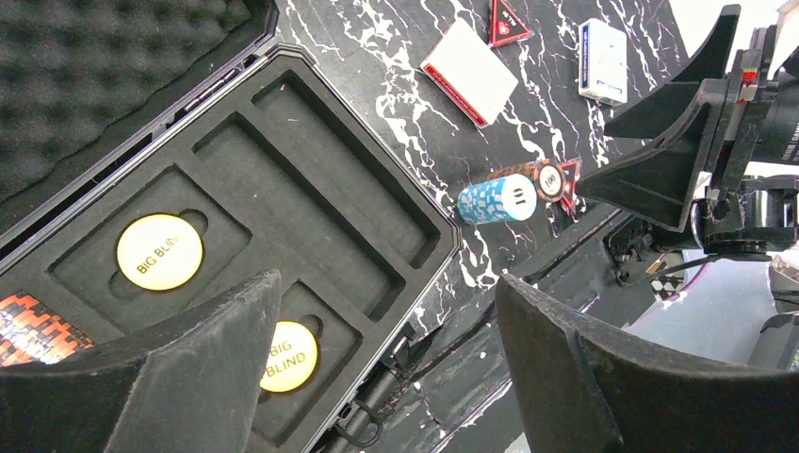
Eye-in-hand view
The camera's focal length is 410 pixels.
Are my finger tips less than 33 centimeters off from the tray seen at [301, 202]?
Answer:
yes
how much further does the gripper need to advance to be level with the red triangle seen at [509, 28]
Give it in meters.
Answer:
about 0.372 meters
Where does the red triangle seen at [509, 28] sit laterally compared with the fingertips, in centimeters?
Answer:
13.1 centimeters to the right
